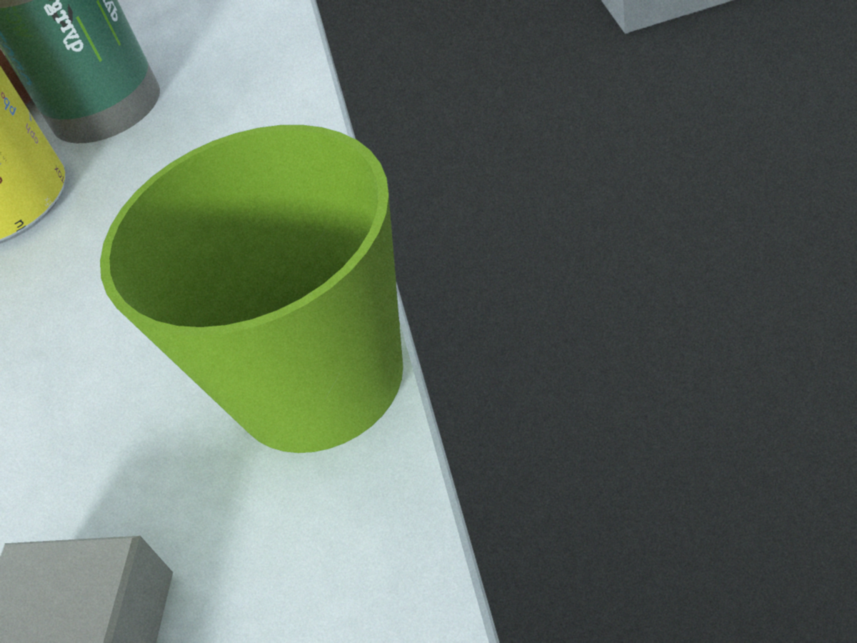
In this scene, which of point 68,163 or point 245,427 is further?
point 68,163

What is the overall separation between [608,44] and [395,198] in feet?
1.556

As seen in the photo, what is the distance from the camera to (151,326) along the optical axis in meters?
0.258

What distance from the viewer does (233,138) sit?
0.308 m

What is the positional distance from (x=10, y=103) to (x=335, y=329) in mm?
228

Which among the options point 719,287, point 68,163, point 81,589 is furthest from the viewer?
point 719,287

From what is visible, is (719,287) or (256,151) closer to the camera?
(256,151)

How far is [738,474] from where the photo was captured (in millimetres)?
1029

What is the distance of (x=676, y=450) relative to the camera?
106.3 cm

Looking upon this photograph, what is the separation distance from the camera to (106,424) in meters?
0.345

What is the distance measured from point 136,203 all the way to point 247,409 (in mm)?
74

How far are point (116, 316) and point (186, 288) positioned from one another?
0.260 ft

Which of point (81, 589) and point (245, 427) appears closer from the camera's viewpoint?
point (81, 589)

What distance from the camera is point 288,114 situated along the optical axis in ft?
1.478

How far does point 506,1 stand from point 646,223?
2.145ft

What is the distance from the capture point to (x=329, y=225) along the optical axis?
325 mm

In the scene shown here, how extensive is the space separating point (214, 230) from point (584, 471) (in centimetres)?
81.3

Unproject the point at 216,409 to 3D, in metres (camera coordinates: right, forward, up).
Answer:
(-0.076, 0.339, -0.032)

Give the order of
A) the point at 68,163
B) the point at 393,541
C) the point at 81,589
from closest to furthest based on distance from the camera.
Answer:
the point at 81,589
the point at 393,541
the point at 68,163

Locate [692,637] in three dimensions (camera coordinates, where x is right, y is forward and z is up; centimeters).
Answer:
(25.9, 92.5, -31.0)

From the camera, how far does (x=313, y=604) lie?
11.09 inches

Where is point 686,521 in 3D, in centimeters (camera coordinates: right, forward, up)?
(27.5, 100.5, -21.4)

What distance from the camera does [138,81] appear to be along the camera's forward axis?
1.526 ft
